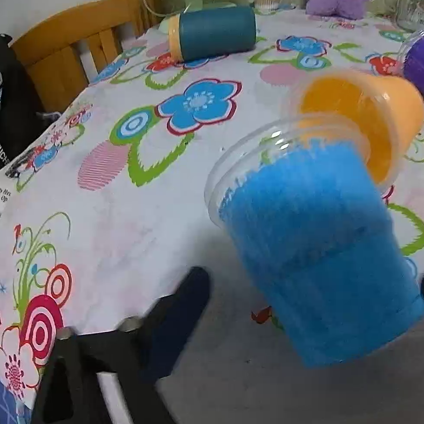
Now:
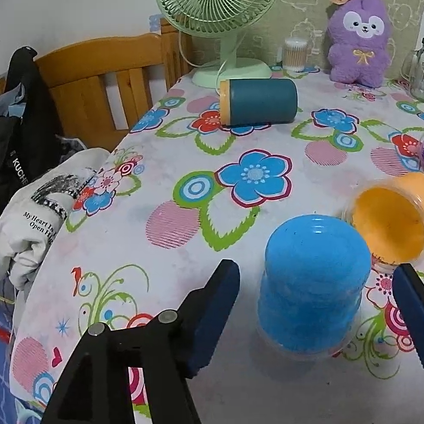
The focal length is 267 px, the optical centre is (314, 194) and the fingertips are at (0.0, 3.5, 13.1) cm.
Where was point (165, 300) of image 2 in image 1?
[81, 247]
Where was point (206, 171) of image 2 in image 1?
[147, 106]
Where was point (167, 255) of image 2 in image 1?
[91, 198]
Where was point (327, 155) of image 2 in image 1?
[285, 76]
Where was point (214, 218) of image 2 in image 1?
[143, 152]
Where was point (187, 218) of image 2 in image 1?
[118, 155]
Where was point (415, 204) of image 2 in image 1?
[378, 102]
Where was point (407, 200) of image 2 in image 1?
[368, 97]
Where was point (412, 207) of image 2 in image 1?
[374, 108]
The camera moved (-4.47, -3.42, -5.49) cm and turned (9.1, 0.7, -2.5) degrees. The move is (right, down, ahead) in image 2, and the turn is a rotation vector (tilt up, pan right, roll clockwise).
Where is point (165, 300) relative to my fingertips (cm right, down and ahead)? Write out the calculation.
Same point in image 1: (81, 247)
Lens distortion: too large to triangulate
Depth ≈ 17.0 cm
Right of the camera ≈ -11.4 cm
Down from the camera ≈ 8.2 cm
Offset = (right, down, depth) - fingertips = (-11.4, 8.2, 17.0) - (0.0, 3.5, 13.1) = (-11.4, 4.7, 3.9) cm
Would the fingertips close on that exact spot? no
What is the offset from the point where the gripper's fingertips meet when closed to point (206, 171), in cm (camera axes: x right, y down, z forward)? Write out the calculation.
Same point in image 1: (147, 106)
Lens distortion: too large to triangulate
Depth ≈ 28.4 cm
Right of the camera ≈ -12.2 cm
Down from the camera ≈ -2.6 cm
Offset = (right, down, depth) - fingertips = (-12.2, -2.6, 28.4) - (0.0, 3.5, 13.1) = (-12.2, -6.1, 15.3) cm
Would the fingertips close on that exact spot? no
